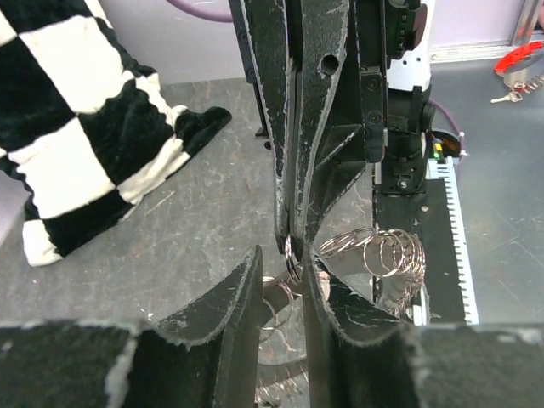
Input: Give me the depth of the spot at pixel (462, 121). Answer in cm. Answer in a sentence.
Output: The spot at pixel (462, 121) has a depth from the camera of 65.6cm.
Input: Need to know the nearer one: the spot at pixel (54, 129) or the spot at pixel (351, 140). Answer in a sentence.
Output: In this photo, of the spot at pixel (54, 129) and the spot at pixel (351, 140), the one closer to the camera is the spot at pixel (351, 140).
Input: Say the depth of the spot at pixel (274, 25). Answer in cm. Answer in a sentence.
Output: The camera's distance to the spot at pixel (274, 25) comes out to 15.8cm.
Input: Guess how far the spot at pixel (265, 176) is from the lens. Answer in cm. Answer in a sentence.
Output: Measured from the camera, the spot at pixel (265, 176) is 67.9cm away.
